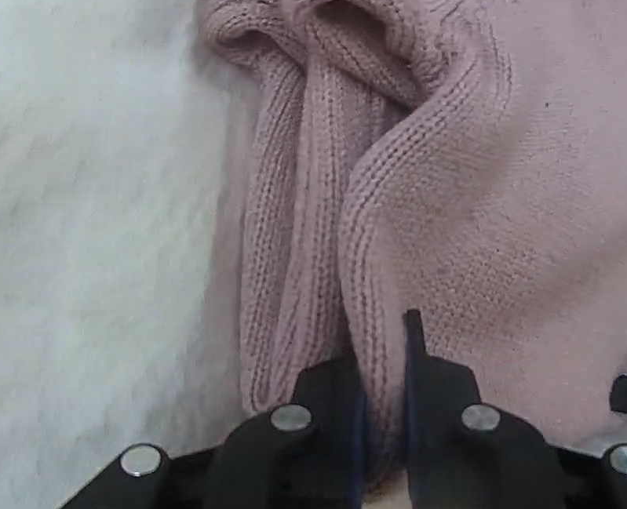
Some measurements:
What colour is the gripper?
The gripper is black.
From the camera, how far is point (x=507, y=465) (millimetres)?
63
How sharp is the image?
Slightly soft and grainy
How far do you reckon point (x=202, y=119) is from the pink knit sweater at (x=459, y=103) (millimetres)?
63
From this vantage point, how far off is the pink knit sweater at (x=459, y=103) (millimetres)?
107
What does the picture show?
A black robot gripper is holding a fold of a pink knitted garment that lies on a white surface.
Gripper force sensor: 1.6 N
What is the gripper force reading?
The gripper force reading is 1.6 N.
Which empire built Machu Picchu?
The Inca Empire
